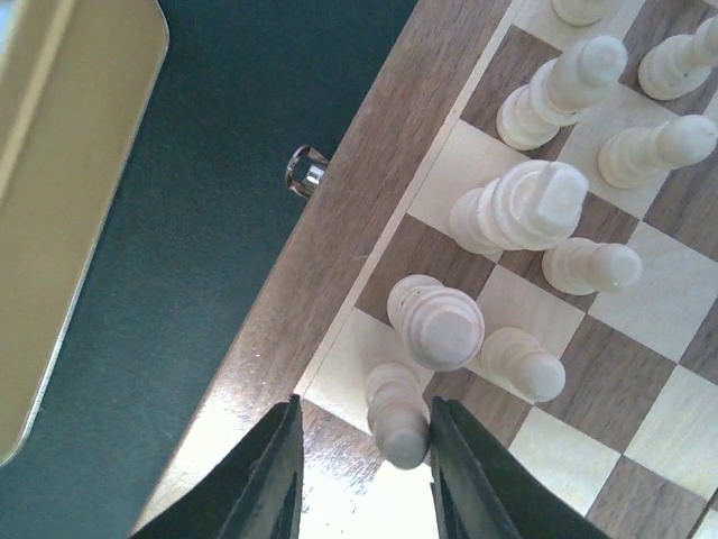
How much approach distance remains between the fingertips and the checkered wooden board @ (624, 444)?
Around 0.8 inches
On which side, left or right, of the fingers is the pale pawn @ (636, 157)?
Right
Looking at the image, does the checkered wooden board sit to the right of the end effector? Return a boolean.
True
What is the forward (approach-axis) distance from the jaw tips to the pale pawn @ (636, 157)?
Around 1.6 inches
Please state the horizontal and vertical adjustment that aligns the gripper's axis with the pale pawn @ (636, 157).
2.7 inches right and 1.9 inches up
